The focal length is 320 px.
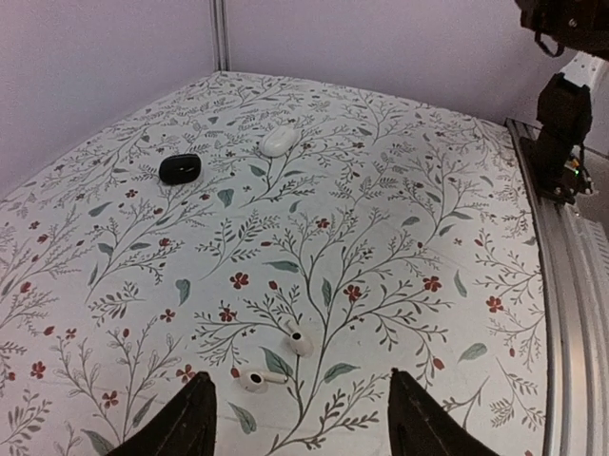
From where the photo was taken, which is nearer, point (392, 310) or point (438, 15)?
point (392, 310)

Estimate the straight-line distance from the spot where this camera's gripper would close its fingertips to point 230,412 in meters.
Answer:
0.13

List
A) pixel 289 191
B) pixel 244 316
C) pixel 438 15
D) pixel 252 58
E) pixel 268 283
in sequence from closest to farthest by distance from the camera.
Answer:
pixel 244 316 < pixel 268 283 < pixel 289 191 < pixel 438 15 < pixel 252 58

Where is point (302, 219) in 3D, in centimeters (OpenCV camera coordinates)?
(0.0, -0.4, 33.0)

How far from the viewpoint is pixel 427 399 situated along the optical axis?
0.241 ft

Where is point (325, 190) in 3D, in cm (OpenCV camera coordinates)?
(2.8, -3.8, 36.9)

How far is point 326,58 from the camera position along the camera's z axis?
0.69 meters

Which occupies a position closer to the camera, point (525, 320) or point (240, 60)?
point (525, 320)

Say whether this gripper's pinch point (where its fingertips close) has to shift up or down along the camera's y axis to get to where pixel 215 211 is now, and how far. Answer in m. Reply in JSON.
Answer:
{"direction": "up", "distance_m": 0.065}

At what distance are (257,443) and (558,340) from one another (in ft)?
0.86

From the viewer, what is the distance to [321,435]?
176 millimetres

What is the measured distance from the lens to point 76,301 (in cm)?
24.1

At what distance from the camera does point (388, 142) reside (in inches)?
18.28

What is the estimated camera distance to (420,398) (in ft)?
0.24

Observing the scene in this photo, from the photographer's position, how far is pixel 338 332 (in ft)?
0.77

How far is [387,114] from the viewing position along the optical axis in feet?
1.80

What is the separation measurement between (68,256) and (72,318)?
8.6 centimetres

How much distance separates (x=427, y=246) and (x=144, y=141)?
1.436 ft

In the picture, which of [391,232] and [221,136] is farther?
[221,136]

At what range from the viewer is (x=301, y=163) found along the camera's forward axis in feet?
1.35

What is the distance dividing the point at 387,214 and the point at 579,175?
1.323ft

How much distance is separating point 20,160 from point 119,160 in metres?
0.20

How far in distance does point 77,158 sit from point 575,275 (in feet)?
2.32

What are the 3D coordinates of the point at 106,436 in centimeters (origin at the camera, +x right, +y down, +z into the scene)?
(-13.4, 14.6, 16.1)

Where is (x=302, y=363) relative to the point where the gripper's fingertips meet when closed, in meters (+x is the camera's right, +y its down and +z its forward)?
(0.000, 0.047, 0.122)

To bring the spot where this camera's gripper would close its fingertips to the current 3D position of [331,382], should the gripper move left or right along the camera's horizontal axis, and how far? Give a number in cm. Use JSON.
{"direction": "right", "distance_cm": 2.0}

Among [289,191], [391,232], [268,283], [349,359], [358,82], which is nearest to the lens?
[349,359]
